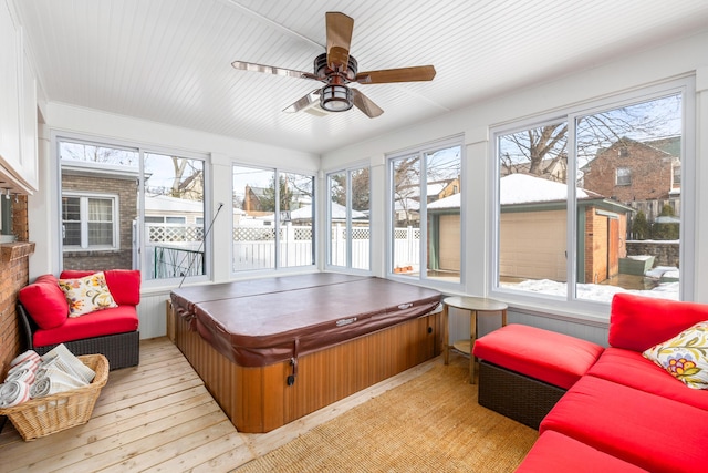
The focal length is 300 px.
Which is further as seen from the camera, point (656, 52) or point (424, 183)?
point (424, 183)

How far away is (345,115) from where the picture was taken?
3.62m

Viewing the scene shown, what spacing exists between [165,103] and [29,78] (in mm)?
1177

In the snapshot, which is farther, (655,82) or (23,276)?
(23,276)

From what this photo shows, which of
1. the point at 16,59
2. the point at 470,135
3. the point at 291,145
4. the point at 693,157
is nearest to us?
the point at 16,59

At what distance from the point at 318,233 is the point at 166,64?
344 centimetres

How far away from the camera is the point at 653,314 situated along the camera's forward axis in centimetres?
205

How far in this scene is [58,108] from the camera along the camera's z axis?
3236 mm

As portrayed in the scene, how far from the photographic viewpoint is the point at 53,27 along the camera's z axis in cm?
202

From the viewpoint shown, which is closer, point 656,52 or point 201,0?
point 201,0

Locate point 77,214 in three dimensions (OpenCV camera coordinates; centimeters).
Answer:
(-330, -26, 363)

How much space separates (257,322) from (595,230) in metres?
2.96

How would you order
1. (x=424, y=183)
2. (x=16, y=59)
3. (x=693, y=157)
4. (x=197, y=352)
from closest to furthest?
(x=16, y=59) → (x=693, y=157) → (x=197, y=352) → (x=424, y=183)

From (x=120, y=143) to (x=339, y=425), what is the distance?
13.0 feet

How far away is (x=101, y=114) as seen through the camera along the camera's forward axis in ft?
11.4

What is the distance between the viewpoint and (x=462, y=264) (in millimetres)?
3557

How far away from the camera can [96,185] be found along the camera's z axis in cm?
374

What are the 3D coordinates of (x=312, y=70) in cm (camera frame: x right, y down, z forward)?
(-36, -143, 262)

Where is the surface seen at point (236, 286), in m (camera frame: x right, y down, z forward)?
(-1.52, 0.64, 3.92)

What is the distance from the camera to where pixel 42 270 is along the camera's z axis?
3.10m

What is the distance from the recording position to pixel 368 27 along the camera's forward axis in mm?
2041

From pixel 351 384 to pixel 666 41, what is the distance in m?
3.47

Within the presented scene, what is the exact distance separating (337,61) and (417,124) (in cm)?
227
